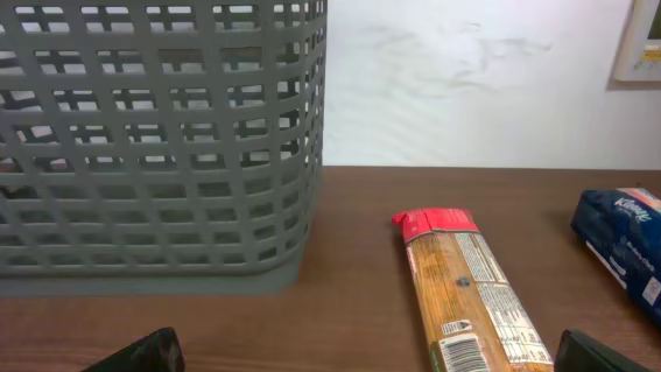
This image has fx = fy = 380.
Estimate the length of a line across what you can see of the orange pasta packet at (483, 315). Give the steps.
Real size ≈ 7.8 cm
Edge pixels: (426, 330), (520, 306)
Size in the image = √((520 - 426)² + (330 - 306)²) = 97 px
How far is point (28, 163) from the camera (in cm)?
26.3
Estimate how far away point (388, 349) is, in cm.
30.5
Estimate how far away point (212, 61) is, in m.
0.23
